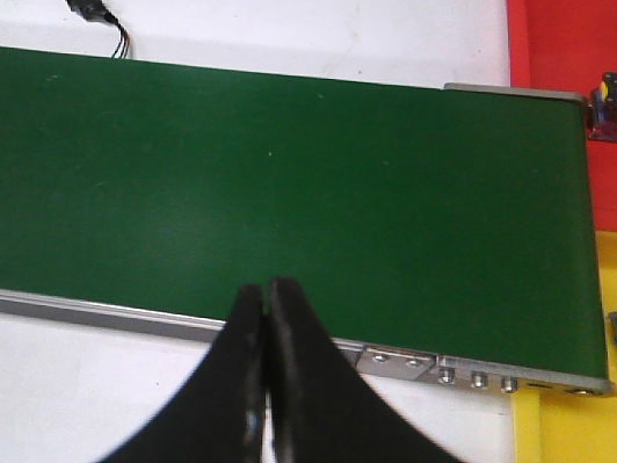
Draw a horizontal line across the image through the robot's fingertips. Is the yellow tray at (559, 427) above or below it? below
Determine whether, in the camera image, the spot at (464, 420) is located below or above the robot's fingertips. below
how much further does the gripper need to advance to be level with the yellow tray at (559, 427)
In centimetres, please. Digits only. 14.7
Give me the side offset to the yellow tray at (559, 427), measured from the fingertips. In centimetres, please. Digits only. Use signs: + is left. -15.6
